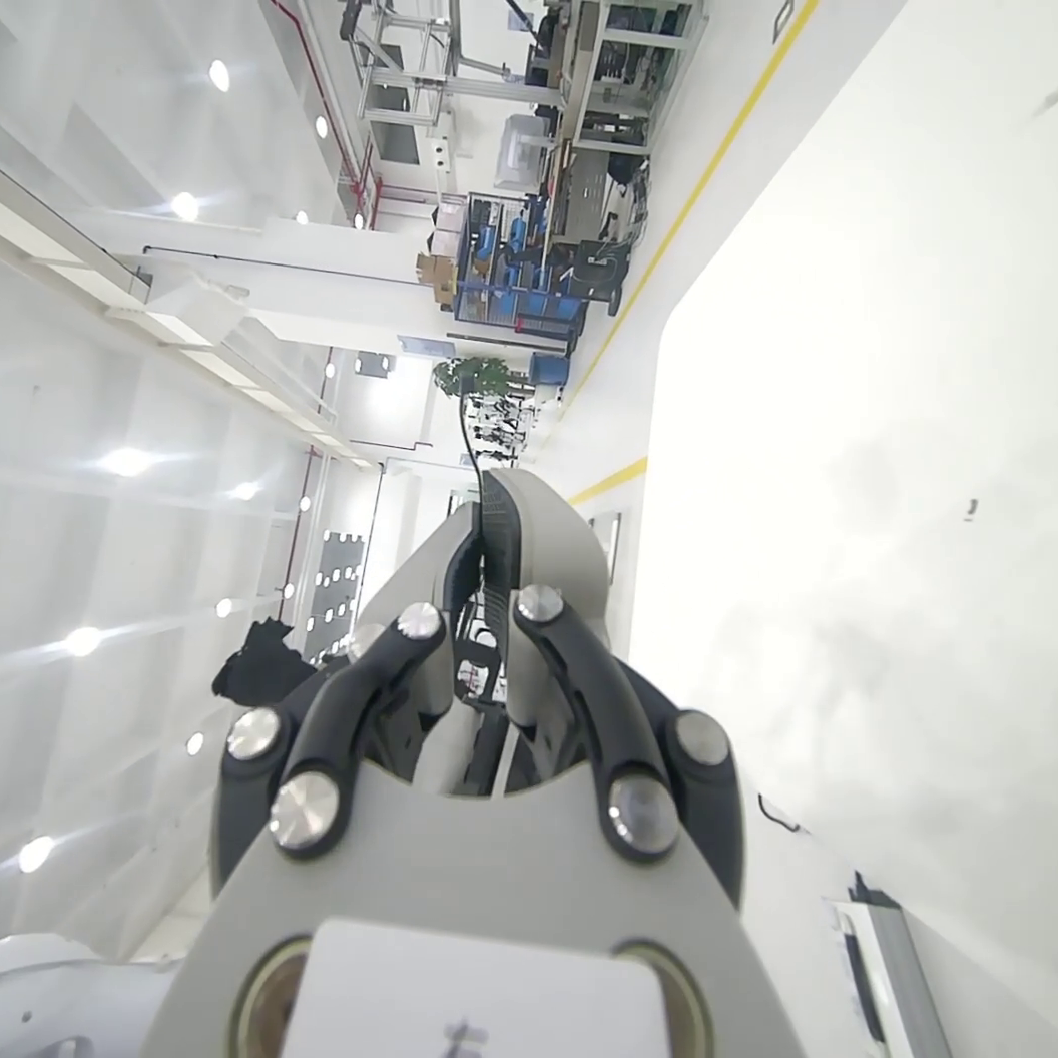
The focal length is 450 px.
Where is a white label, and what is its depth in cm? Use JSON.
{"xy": [378, 990], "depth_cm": 4.4}
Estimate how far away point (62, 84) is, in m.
3.532
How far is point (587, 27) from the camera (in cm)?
291.3
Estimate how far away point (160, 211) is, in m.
4.527
